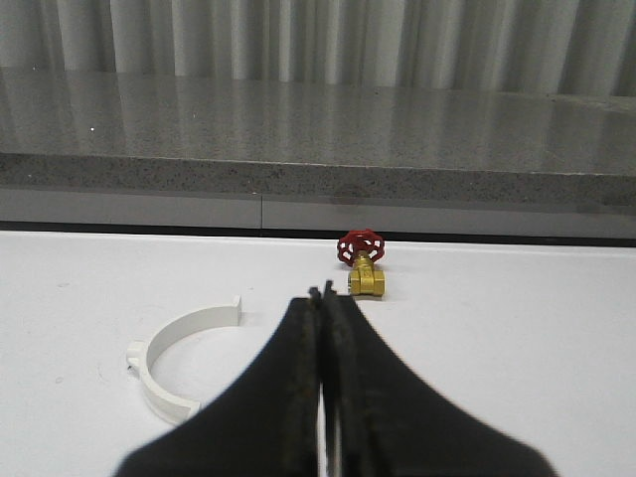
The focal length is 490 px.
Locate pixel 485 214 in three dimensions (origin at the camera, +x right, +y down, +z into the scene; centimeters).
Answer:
(20.7, -0.3, 60.7)

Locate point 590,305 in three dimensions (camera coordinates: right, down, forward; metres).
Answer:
(0.275, 0.090, 0.497)

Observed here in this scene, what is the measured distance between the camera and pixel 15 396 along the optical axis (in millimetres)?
354

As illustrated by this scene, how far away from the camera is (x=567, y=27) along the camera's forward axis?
1071 millimetres

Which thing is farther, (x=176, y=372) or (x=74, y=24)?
(x=74, y=24)

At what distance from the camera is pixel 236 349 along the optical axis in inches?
16.33

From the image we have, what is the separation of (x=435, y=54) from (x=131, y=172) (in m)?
0.765

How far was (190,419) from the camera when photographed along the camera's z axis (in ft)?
0.224

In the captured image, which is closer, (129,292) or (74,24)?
(129,292)

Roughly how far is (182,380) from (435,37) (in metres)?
0.934

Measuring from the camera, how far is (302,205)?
0.597m

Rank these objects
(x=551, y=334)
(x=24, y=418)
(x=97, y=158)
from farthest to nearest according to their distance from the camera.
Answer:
(x=97, y=158) > (x=551, y=334) > (x=24, y=418)

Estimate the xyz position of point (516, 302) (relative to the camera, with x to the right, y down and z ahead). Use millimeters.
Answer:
(200, 87, 497)

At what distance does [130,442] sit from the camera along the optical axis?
32.3 cm

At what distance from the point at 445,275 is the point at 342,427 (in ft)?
1.581

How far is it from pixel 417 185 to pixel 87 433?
0.413 meters

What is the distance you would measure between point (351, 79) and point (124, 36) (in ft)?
1.663

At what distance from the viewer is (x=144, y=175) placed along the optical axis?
56.7 centimetres

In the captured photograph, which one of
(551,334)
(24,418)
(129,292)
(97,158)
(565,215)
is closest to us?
(24,418)

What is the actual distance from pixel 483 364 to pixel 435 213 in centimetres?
23.6

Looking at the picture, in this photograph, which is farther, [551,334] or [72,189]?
[72,189]

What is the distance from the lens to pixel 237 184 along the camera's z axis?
1.885 ft

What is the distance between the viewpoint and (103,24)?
1.071 meters
